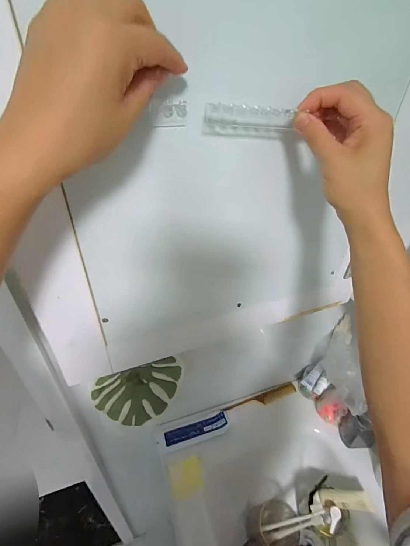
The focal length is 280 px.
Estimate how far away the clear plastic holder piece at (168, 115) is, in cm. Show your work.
Endpoints: (149, 112), (187, 112)
Physical span ≈ 3.2 cm
Span in pixels = 187 - 149 = 38 px
Distance from the camera = focal length * physical span / span in pixels = 280 * 3.2 / 38 = 23.6 cm
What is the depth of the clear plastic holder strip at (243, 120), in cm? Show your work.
Endpoints: (203, 118), (293, 123)
Physical span ≈ 8.5 cm
Span in pixels = sqrt((293 - 203)^2 + (123 - 118)^2) = 90 px
Distance from the camera = focal length * physical span / span in pixels = 280 * 8.5 / 90 = 26.4 cm
